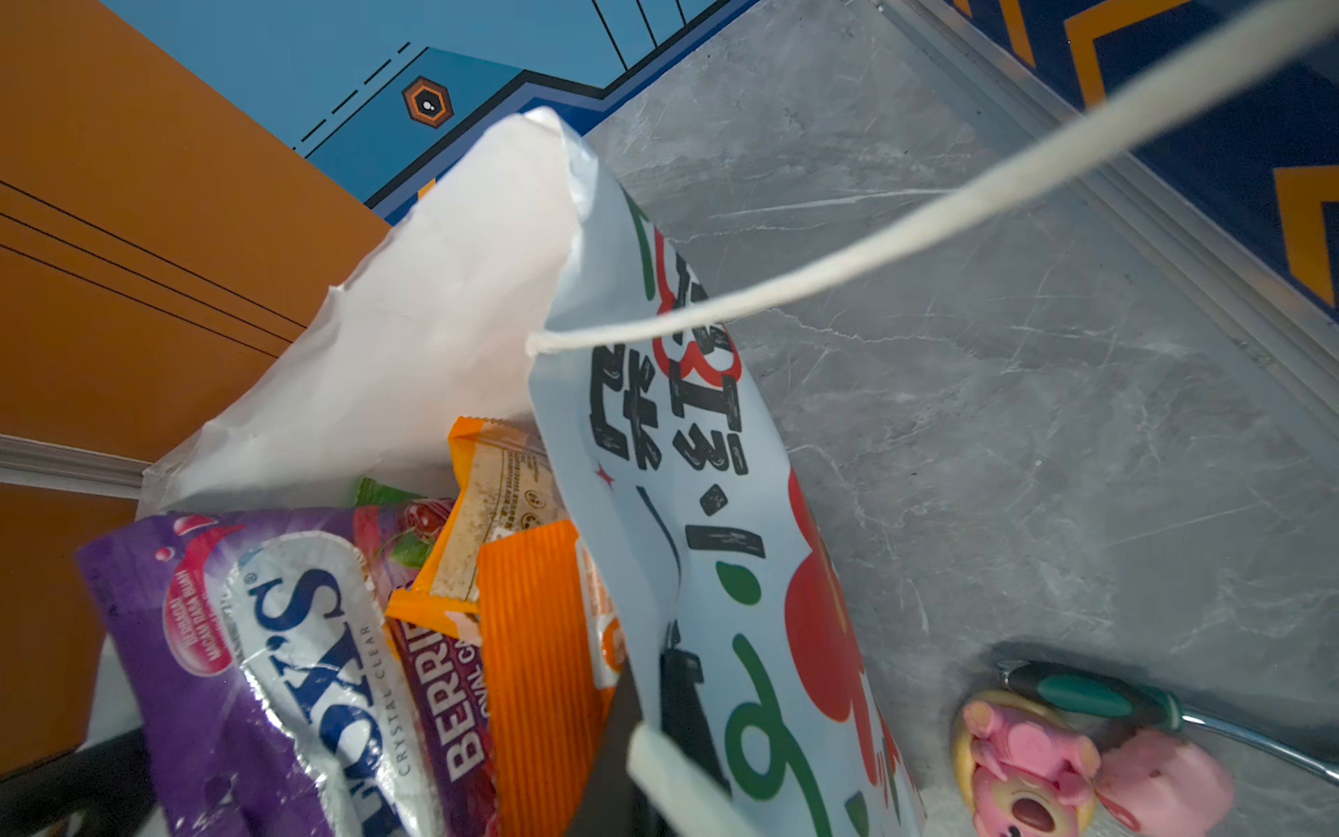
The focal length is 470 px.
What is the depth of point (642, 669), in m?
0.071
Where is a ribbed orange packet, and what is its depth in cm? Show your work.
Pixel: (546, 707)
Edges: (488, 686), (592, 675)
Span in pixels = √((592 - 488)² + (686 - 675)²) = 105 px
Actual span ≈ 1.9 cm
Distance from the camera = focal length · actual span / span in pixels = 470 · 1.9 / 105 = 8.5 cm
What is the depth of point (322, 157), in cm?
48.8
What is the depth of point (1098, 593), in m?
0.239
